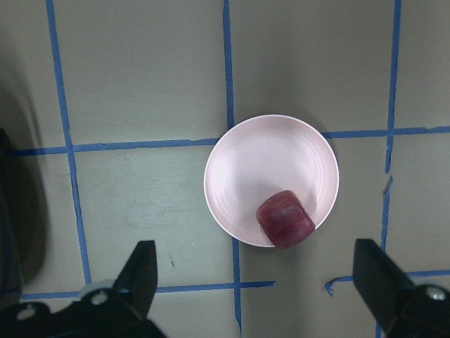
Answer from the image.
### In this wrist-cam shot, is the plate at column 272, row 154 on the left or the right side of the fingers? Answer in JSON.
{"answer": "right"}

### How far ahead along the tool axis is the plate from the TCP? Use inches. Answer in JSON.
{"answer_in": 13.2}

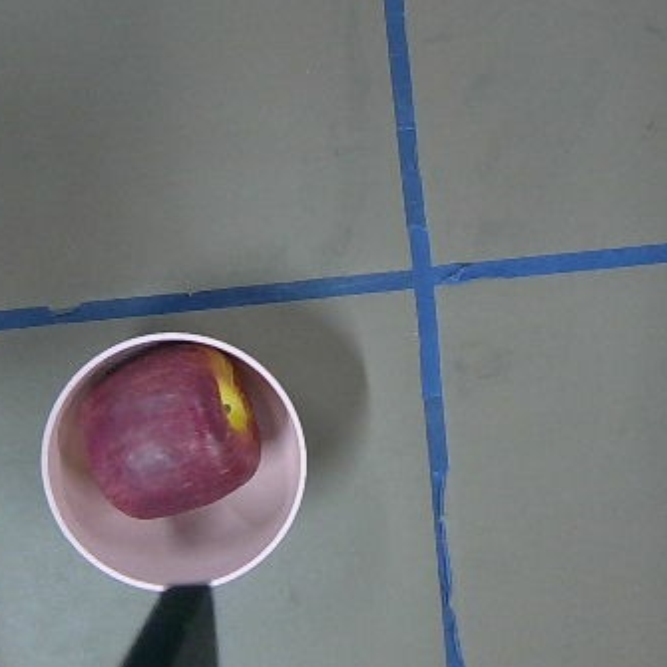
### In this wrist-cam shot, is the bowl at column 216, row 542 on the left or the right side of the fingers? Answer in JSON.
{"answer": "left"}

### How far ahead along the tool axis is the bowl from the TCP? Use inches. Answer in JSON.
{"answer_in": 11.0}

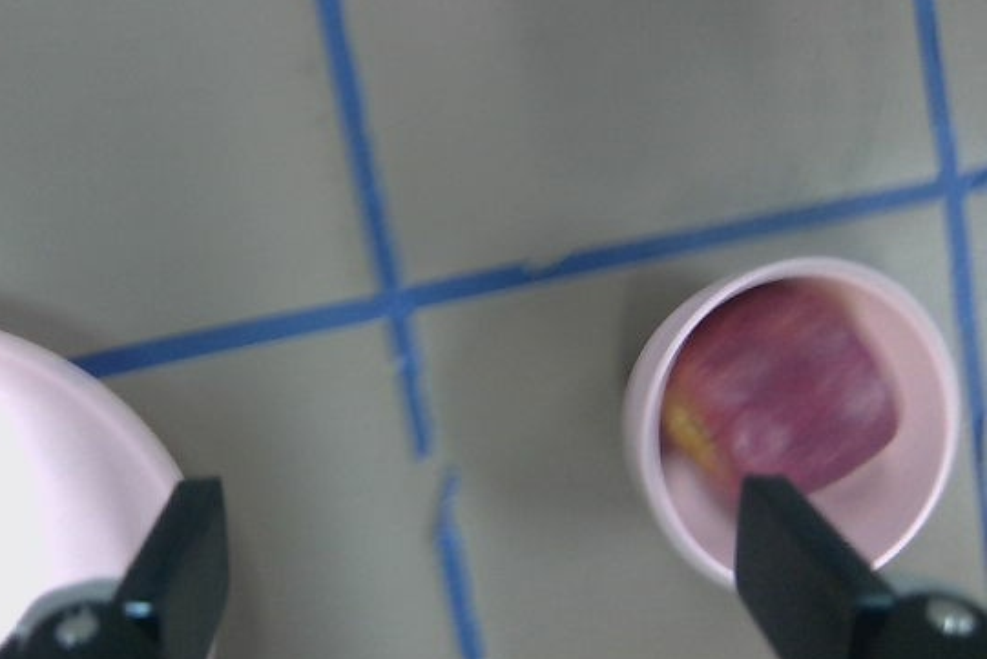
### In this wrist-cam shot, is the apple on the left or the right side of the fingers? Answer in JSON.
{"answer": "right"}

### How far ahead along the tool axis is the apple from the TCP? Use inches. Answer in JSON.
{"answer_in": 4.9}

